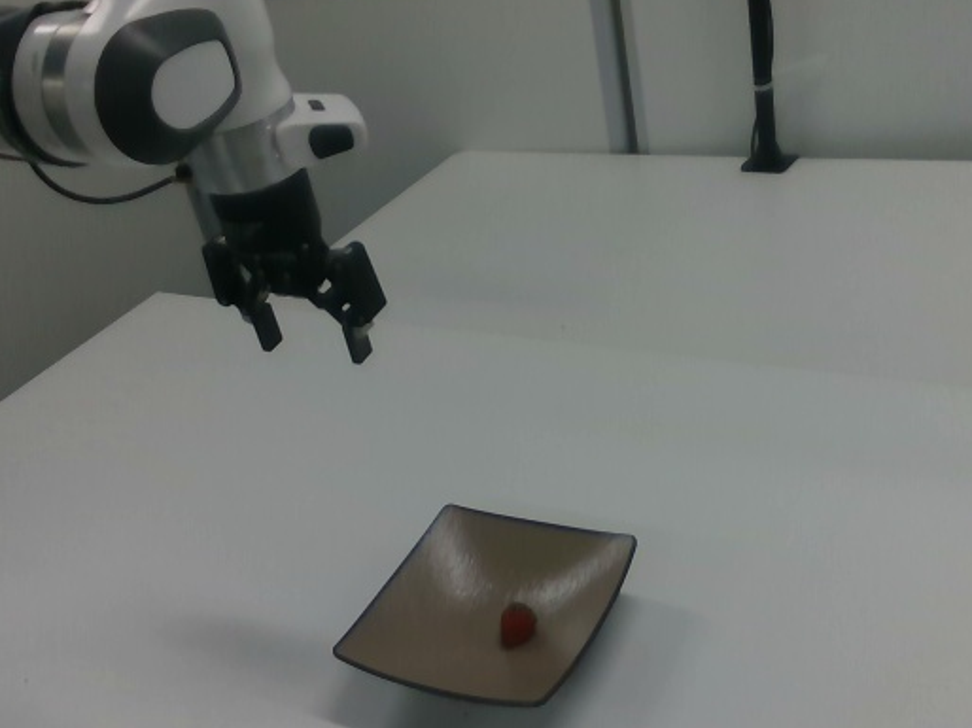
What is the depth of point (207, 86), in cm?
73.2
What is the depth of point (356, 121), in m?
0.838
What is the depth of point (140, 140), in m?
0.711
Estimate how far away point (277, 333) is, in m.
0.979
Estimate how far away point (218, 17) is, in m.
0.753
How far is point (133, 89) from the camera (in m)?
0.694
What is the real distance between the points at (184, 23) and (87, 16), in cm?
5.9
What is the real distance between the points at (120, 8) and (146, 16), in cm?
1.6
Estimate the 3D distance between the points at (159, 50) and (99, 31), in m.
0.037
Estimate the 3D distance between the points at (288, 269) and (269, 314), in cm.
9.1
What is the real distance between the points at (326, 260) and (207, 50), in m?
0.198
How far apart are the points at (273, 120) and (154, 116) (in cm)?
11.8
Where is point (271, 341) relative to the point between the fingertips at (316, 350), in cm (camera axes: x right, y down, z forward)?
-4.1, -0.9, 1.2
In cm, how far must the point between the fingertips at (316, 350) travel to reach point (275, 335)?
4.4
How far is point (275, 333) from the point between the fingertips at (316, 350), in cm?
4.4
